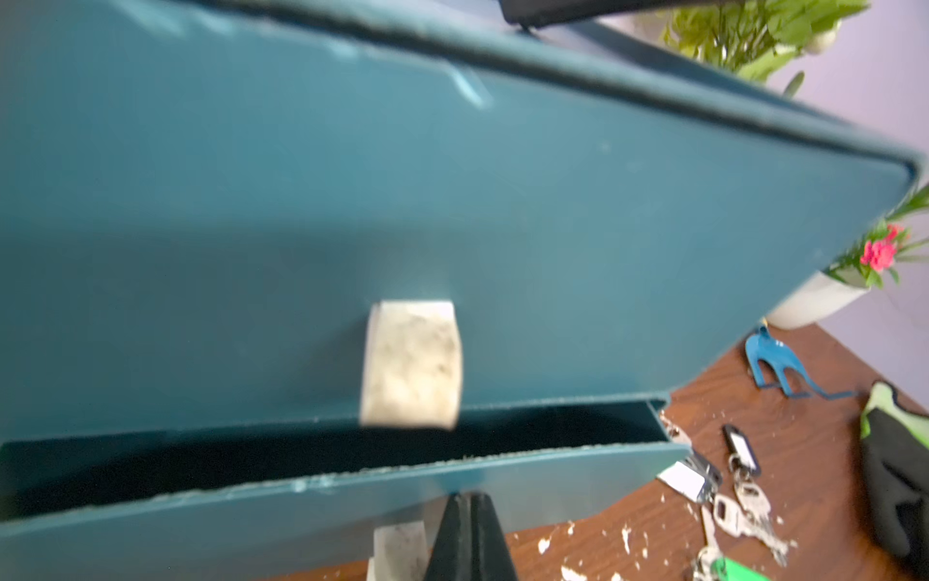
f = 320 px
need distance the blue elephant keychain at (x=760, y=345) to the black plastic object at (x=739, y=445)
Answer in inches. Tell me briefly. 6.5 inches
